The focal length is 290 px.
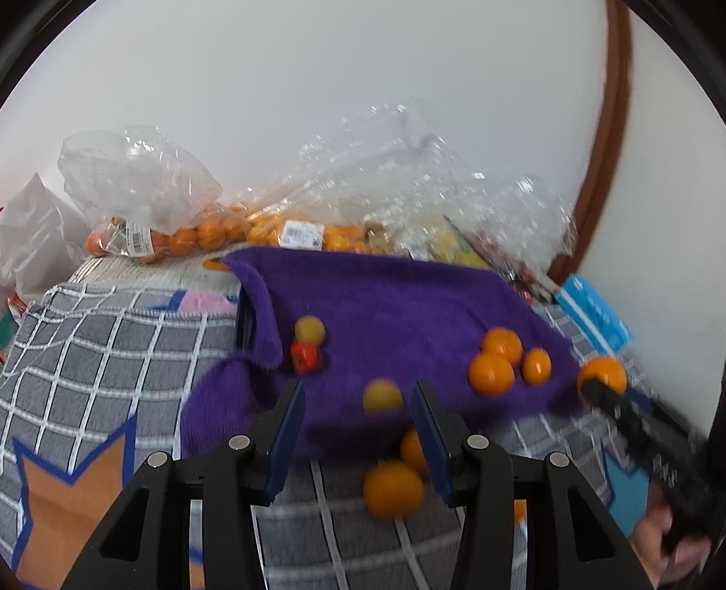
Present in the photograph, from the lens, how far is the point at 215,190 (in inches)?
11.76

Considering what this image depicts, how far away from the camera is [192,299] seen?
239mm

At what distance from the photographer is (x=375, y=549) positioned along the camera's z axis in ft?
0.349

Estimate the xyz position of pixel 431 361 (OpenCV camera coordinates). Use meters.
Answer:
(0.061, 0.059, 0.246)

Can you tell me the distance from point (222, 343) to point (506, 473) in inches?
8.24

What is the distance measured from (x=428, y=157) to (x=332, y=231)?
0.207 meters

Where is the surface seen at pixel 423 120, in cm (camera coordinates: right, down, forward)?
(9.8, -28.3, 39.2)

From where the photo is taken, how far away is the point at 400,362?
0.774 feet

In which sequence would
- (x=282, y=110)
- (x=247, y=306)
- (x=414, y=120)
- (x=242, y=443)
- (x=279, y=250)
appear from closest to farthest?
(x=242, y=443)
(x=247, y=306)
(x=279, y=250)
(x=282, y=110)
(x=414, y=120)

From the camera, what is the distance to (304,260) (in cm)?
29.5

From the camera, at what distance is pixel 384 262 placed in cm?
32.8

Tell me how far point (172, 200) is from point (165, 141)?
6.2cm

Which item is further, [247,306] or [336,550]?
[247,306]

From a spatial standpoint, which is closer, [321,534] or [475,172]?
[321,534]

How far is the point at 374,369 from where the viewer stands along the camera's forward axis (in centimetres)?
22.2

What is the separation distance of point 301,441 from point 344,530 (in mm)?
58

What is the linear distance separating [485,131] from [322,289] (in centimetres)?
41.2

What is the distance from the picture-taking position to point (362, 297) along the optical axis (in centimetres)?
30.5

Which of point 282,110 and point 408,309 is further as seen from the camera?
point 282,110

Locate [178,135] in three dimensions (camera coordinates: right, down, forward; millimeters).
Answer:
(-268, -243, 307)

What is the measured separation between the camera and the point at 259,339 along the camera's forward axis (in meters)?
0.188

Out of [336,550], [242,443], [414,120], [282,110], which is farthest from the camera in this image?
[414,120]

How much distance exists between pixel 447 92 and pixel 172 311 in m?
0.492
